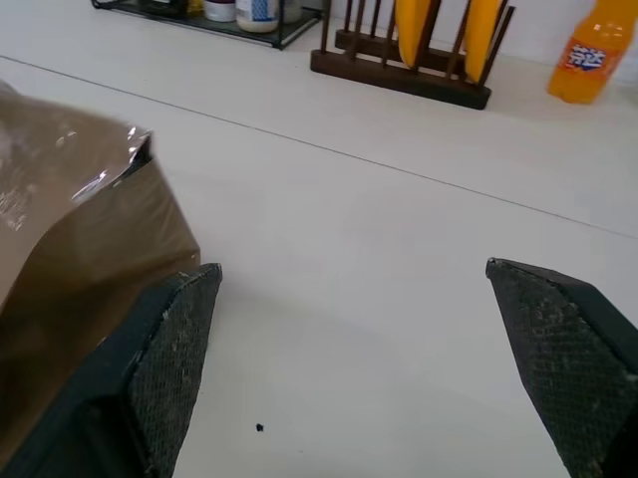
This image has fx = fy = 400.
(1) What's the distance from my viewpoint to the spot at (98,16)? Use mm. Roughly is fine. Digits only.
Solution: 551
(2) How far back is the spot at (631,104) relative to the spot at (573,403), as seen by the camera? Use mm. Roughly is fine. Digits only.
Solution: 431
(3) what depth is the spot at (159,331) at
Use mm. Roughly is fine. Digits only.
Solution: 67
(4) More than 1200 millimetres between the camera and the spot at (231,19)? Yes or no?
Solution: No
